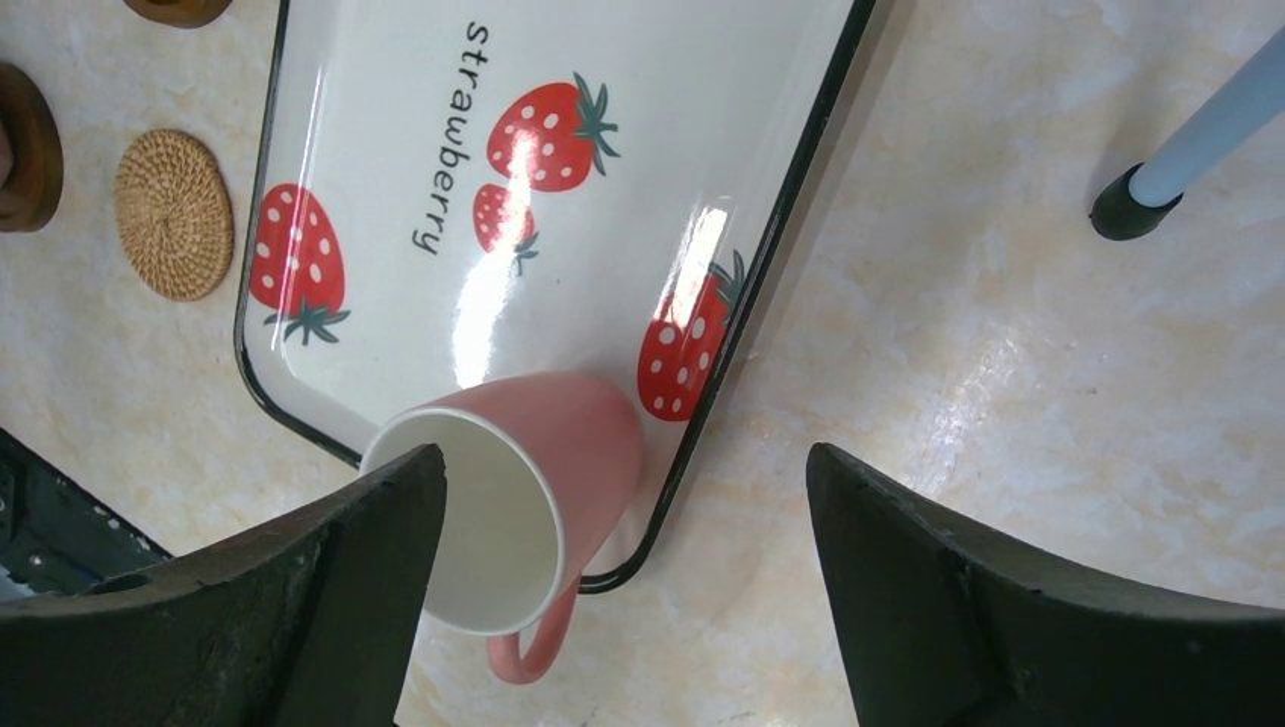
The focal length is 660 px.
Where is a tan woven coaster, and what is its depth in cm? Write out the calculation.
Position in the image: (171, 193)
Edges: (174, 131), (174, 299)
Apparent size = 299 - 131 = 168 px
Physical size ~ 9.9 cm
Depth = focal length * physical size / apparent size = 660 * 9.9 / 168 = 38.9 cm
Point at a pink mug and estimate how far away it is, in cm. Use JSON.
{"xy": [537, 435], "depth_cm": 21.2}
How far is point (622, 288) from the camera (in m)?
0.292
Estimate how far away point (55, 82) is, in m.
0.407
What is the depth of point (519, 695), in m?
0.364
